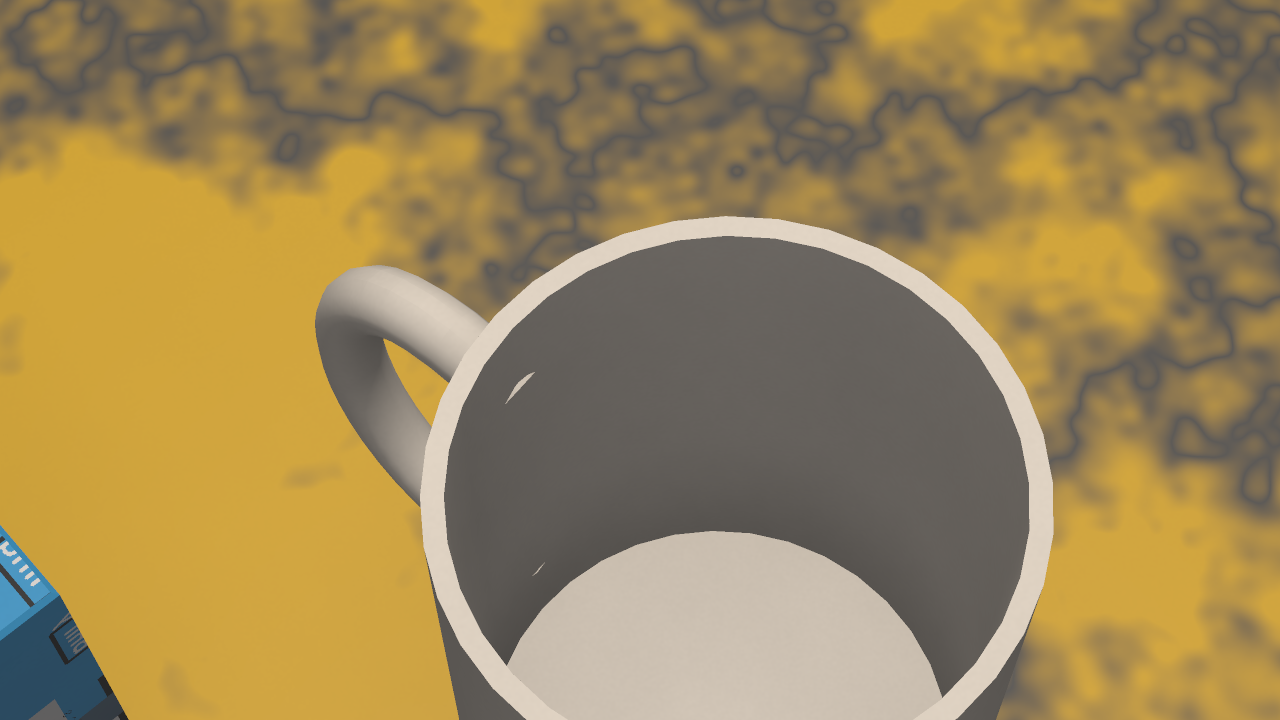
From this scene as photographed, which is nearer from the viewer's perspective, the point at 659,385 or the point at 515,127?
the point at 659,385

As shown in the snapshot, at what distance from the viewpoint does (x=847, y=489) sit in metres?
0.40

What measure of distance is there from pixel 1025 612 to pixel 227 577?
162 mm

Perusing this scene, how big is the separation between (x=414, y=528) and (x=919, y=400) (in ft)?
0.36

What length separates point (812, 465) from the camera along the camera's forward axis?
0.40m

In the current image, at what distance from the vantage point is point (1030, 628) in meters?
0.42

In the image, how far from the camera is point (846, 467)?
393 millimetres

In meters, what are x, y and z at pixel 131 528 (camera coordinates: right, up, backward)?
(-0.086, -0.028, -0.434)

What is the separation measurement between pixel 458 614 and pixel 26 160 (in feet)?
0.61

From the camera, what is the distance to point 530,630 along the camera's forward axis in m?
0.42

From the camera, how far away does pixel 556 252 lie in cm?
45.8

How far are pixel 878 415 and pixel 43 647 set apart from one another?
12.3 cm

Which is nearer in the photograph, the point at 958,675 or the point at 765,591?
the point at 958,675

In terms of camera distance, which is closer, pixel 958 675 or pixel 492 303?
pixel 958 675

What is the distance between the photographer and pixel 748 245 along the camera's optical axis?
1.125 ft

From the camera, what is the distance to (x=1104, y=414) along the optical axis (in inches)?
17.43

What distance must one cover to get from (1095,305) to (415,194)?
0.12m

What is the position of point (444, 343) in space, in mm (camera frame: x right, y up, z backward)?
(-26, 2, -349)

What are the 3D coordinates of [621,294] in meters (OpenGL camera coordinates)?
(-0.002, 0.009, -0.349)

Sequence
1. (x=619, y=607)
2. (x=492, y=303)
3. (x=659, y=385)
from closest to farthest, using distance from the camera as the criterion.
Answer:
(x=659, y=385) → (x=619, y=607) → (x=492, y=303)

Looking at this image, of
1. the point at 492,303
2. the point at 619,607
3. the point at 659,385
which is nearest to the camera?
the point at 659,385

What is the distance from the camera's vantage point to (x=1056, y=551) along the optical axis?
1.415 ft

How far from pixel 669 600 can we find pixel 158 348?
0.333 ft
